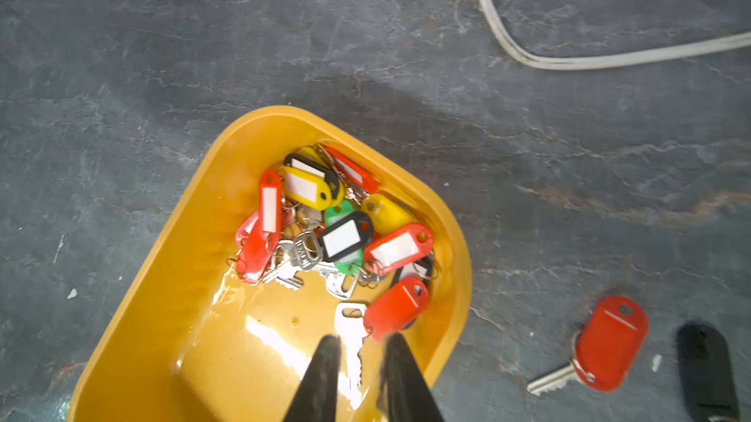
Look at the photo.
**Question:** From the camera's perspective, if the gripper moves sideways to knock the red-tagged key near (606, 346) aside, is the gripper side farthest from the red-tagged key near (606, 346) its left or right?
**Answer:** left

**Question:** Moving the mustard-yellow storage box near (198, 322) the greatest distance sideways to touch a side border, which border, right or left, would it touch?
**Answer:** right

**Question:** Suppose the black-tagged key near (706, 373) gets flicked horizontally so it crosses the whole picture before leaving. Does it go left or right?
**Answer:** left

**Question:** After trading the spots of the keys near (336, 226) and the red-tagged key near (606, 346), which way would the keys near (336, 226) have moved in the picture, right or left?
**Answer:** right

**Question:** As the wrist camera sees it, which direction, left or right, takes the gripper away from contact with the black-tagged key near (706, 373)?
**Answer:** left

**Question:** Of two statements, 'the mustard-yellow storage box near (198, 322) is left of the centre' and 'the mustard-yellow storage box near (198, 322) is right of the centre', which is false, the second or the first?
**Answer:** the second

